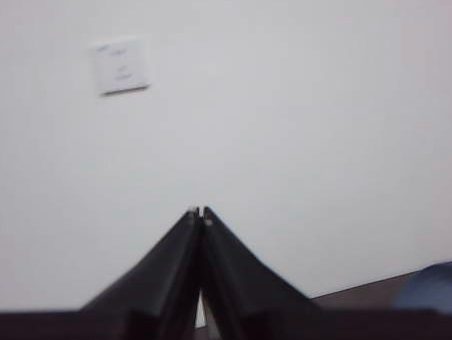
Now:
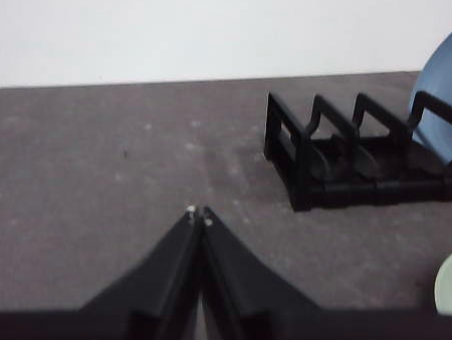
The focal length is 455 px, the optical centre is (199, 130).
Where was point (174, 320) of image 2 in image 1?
on the gripper
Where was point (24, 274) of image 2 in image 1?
out of view
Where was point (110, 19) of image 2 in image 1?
hidden
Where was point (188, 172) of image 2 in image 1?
out of view
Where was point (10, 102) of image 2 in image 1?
out of view
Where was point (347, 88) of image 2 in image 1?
hidden
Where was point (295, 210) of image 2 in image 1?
out of view
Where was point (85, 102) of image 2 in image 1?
out of view
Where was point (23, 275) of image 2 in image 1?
out of view
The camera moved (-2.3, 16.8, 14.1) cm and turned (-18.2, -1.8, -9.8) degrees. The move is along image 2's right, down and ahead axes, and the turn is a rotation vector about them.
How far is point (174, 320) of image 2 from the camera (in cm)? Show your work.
Match in image 1: it moves with the camera, so can't triangulate
Depth: about 8.7 cm
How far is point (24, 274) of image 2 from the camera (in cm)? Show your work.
Match in image 1: out of view, so can't triangulate
Depth: about 34.8 cm
